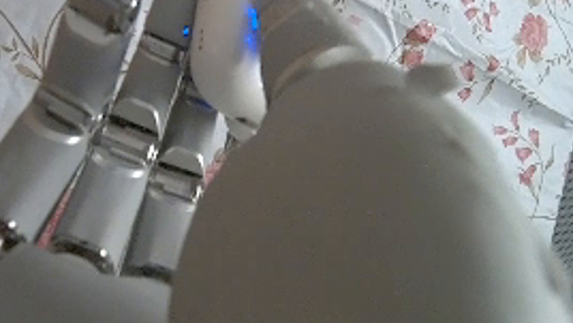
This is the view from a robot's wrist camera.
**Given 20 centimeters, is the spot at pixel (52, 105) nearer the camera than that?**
Yes.

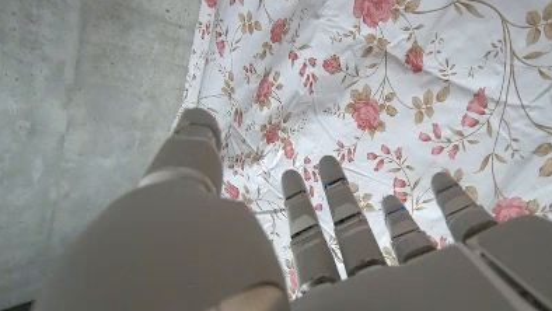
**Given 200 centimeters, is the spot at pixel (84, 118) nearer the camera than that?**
Yes.

